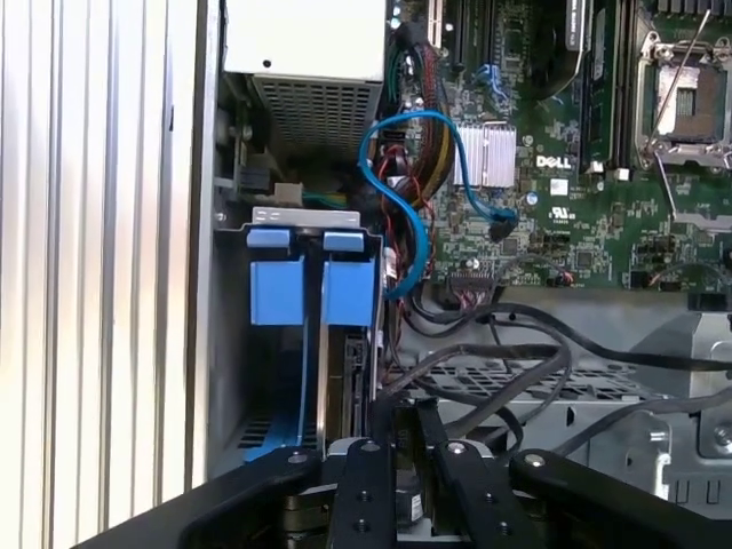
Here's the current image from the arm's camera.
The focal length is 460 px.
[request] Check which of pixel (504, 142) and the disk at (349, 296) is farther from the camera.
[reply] Pixel (504, 142).
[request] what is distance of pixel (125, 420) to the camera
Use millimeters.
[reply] Roughly 330 millimeters.
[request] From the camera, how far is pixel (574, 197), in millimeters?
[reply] Estimated at 334 millimeters.
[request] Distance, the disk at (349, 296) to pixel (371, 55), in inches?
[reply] They're about 3.8 inches apart.
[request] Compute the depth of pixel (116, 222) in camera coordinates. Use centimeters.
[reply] About 32.7 centimeters from the camera.
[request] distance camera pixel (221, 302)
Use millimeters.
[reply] It's about 194 millimeters away.
